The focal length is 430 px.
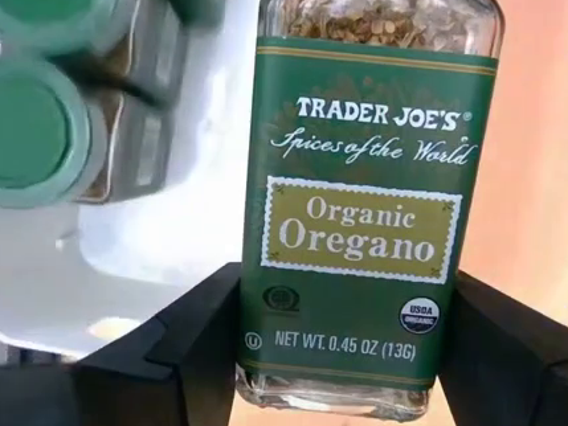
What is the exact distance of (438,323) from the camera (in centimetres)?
8.1

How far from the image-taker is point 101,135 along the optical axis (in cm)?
13.2

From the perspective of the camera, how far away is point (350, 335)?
8.3 cm

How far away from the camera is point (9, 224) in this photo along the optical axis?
0.569 feet

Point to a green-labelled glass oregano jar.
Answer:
(356,180)

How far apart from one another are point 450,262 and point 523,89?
209 mm

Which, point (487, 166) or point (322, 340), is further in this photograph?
point (487, 166)

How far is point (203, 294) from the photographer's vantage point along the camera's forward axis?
85mm

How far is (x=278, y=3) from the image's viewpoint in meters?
0.07

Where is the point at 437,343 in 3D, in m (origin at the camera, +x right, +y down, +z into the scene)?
(0.030, 0.025, 0.082)

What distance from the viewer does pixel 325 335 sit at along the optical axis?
0.08 meters

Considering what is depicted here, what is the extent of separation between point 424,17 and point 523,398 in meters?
0.06

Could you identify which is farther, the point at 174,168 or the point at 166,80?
the point at 174,168

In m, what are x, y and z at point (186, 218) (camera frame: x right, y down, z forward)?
(-0.053, 0.003, 0.232)

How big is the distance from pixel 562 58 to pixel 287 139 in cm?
24.0

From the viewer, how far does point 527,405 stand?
0.202 ft

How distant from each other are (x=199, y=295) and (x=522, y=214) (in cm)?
22.6

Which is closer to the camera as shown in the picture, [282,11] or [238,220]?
[282,11]
